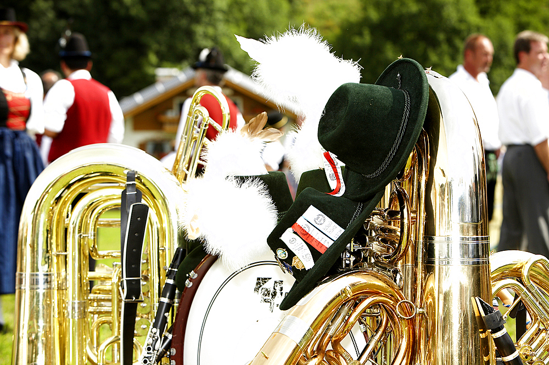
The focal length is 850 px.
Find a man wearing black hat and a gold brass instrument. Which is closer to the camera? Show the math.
Man wearing black hat: at (80, 104), depth ≈ 459.1 cm
Gold brass instrument: at (197, 133), depth ≈ 265.3 cm
Depths: 265.3 < 459.1
Closer: gold brass instrument
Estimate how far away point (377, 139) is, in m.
1.910
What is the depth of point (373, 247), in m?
2.049
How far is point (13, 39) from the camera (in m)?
4.261
